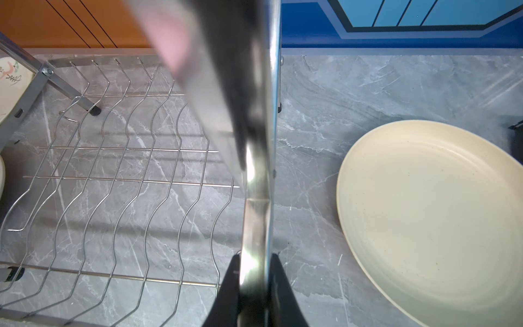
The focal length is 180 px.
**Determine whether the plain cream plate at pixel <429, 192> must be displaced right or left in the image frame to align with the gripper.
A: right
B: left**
B

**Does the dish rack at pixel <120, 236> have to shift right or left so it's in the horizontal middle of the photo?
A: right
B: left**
A

